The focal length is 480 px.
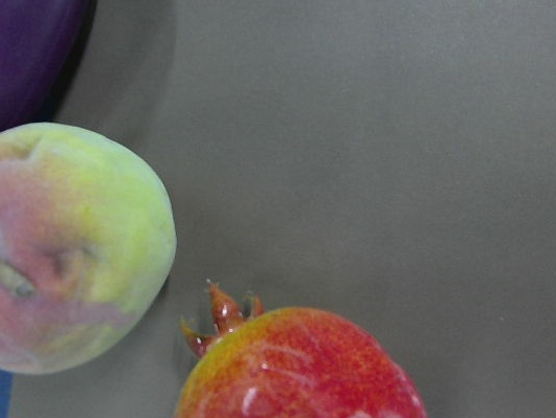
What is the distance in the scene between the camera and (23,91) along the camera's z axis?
0.598 feet

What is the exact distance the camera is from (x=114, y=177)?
0.148 meters

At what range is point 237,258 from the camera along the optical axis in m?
0.202

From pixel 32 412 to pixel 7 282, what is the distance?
0.105 metres

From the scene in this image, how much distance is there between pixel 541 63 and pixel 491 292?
0.092 metres

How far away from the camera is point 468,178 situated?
0.194m

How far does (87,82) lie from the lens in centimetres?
20.7

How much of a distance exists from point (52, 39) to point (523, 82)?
18.5 cm

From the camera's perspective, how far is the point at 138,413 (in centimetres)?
20.5

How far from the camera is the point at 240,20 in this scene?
20.2 centimetres

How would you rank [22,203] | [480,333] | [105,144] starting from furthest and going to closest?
[480,333], [105,144], [22,203]

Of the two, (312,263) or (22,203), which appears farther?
(312,263)

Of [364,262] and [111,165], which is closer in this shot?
[111,165]

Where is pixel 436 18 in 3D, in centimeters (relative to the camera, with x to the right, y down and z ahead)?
(6.4, -7.7, 19.5)

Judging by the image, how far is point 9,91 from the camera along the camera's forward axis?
0.588 feet

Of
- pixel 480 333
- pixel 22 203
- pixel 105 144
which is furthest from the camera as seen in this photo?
pixel 480 333

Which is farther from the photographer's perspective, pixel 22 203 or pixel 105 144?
pixel 105 144

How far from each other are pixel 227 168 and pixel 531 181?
0.395ft

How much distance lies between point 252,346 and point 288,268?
6.1 cm

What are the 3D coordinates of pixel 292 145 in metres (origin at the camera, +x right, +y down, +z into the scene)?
(0.006, -0.027, 0.200)

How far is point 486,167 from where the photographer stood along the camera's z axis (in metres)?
0.194

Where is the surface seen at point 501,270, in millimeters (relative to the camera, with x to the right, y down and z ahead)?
(87, 24, 193)

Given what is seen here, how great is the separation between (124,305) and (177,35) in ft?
0.384
